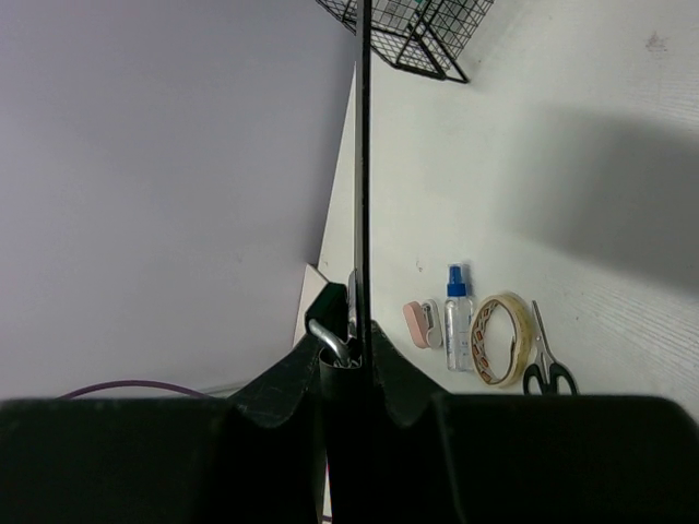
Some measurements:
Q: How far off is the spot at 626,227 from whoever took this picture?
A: Depth: 37.5 cm.
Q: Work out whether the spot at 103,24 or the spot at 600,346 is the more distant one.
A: It's the spot at 103,24.
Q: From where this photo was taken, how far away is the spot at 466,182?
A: 53.2 cm.
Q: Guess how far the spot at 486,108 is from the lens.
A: Roughly 50.3 cm.
